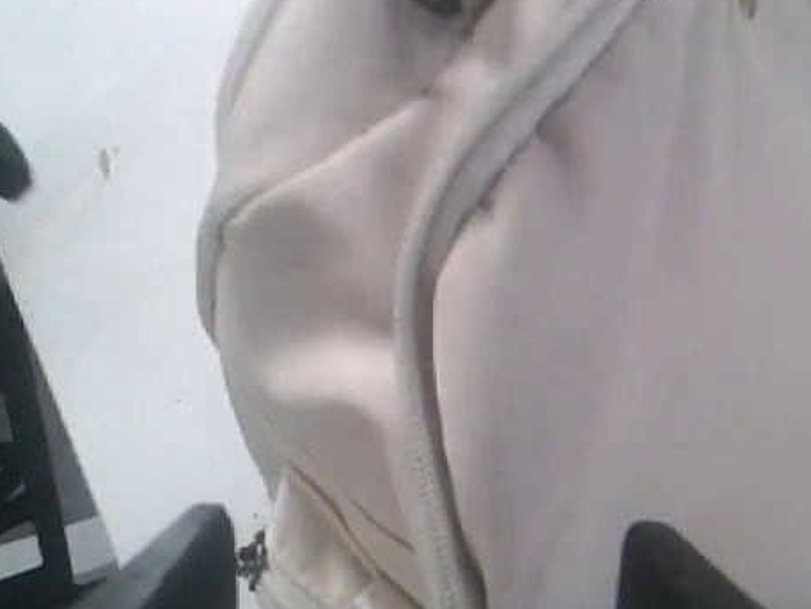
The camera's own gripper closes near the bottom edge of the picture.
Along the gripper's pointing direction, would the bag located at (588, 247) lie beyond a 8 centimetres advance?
yes

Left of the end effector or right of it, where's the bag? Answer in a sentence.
It's right for the bag.

